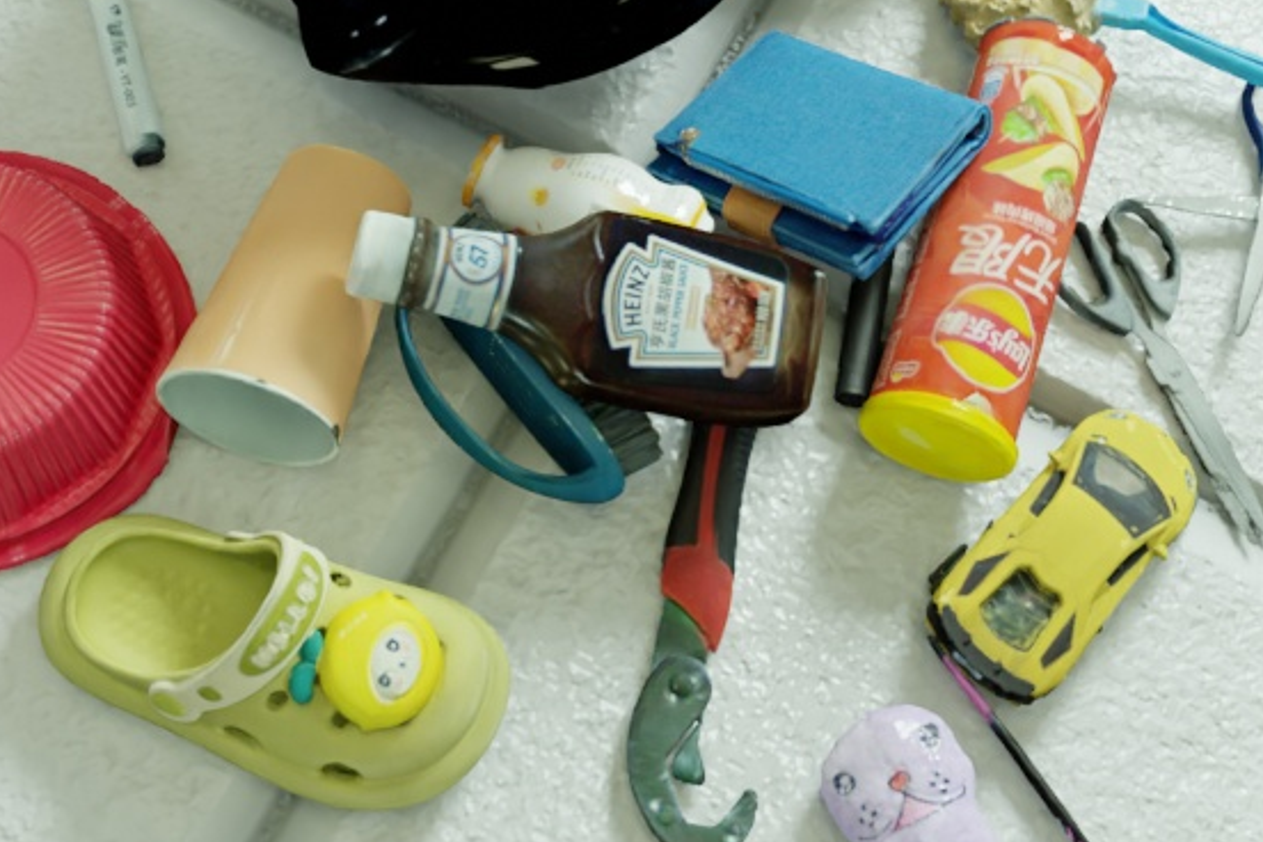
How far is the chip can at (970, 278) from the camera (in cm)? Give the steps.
Opposite edges: (1046, 21), (928, 476)
Physical span across the line of sight ≈ 21.6 cm
Span in pixels = √((1046 - 928)² + (476 - 21)²) = 470 px
Focal length ≈ 2100 px
Depth = focal length · physical span / span in pixels = 2100 · 21.6 / 470 = 96.5 cm
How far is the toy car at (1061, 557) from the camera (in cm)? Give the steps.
Opposite edges: (959, 665), (1178, 446)
Physical span across the line of sight ≈ 13.6 cm
Span in pixels = √((1178 - 959)² + (665 - 446)²) = 310 px
Depth = focal length · physical span / span in pixels = 2100 · 13.6 / 310 = 92.1 cm
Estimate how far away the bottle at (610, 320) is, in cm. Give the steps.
Opposite edges: (353, 256), (819, 350)
Physical span across the line of sight ≈ 19.7 cm
Span in pixels = √((819 - 353)² + (350 - 256)²) = 475 px
Depth = focal length · physical span / span in pixels = 2100 · 19.7 / 475 = 87.1 cm
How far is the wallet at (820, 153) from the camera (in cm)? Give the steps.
Opposite edges: (694, 96), (936, 203)
Physical span across the line of sight ≈ 12.1 cm
Span in pixels = √((936 - 694)² + (203 - 96)²) = 265 px
Depth = focal length · physical span / span in pixels = 2100 · 12.1 / 265 = 95.9 cm
